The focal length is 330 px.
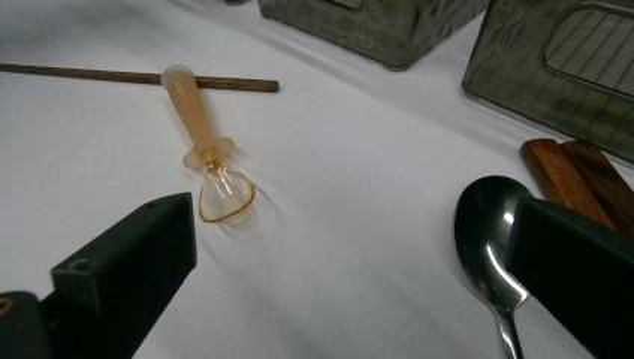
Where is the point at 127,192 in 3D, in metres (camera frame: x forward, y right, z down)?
(0.165, -0.096, 0.006)

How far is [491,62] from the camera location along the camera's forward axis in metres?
0.173

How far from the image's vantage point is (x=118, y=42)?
269 mm

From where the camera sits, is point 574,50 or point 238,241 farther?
point 574,50

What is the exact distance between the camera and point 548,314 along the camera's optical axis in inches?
4.58

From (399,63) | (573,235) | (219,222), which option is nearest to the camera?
(573,235)

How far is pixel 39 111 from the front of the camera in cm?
21.5

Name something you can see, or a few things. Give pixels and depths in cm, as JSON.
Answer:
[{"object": "metal spoon", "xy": [485, 225], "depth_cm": 12.6}, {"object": "orange spoon", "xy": [202, 121], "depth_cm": 17.9}]

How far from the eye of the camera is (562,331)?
0.113 metres

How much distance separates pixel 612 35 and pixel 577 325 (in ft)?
0.860

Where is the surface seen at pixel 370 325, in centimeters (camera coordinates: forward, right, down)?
(11.8, 2.0, 5.3)

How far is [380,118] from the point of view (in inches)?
7.40

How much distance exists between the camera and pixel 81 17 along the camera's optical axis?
0.306 metres

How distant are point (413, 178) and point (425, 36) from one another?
111 millimetres

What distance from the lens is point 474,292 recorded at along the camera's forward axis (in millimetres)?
123

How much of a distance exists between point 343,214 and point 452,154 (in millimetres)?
67

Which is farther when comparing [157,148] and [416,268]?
[157,148]

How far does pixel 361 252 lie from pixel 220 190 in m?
0.075
